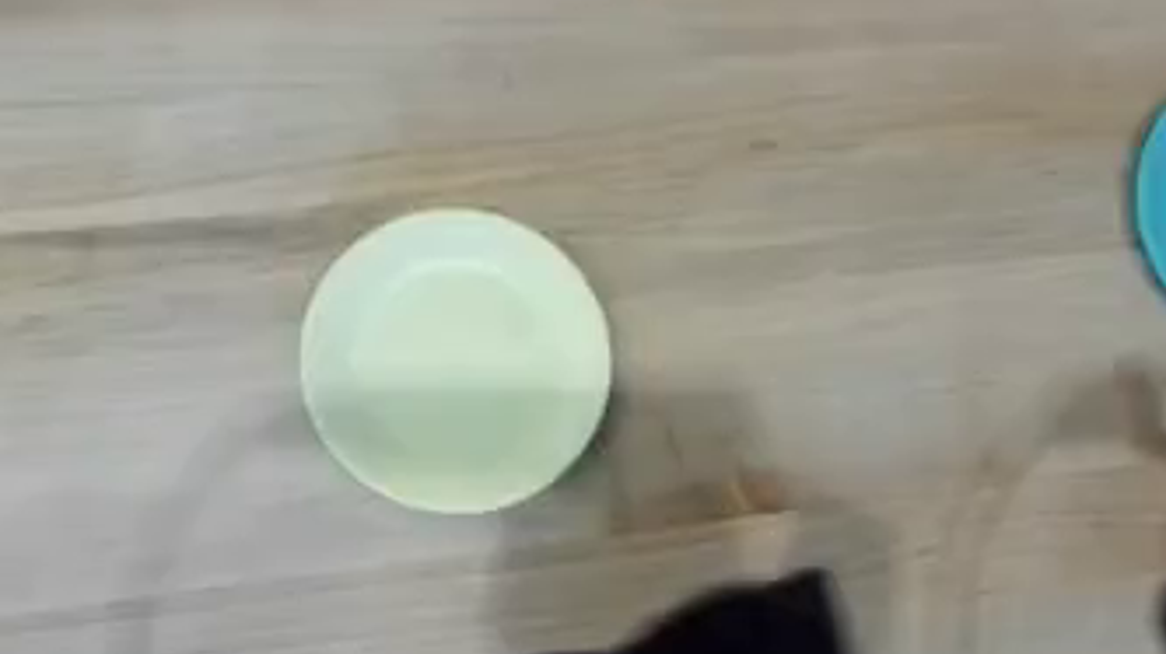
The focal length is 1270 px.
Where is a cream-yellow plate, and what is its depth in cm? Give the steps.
Location: (453, 327)
Endpoints: (302, 361), (611, 361)
Size in pixels = 611 − 302 = 309 px
Real size ≈ 11.5 cm
Distance = focal length × real size ÷ size in pixels = 1270 × 11.5 ÷ 309 = 47.3 cm
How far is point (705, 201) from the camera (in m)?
0.505
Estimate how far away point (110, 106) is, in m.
0.470
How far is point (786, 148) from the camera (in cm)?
51.1
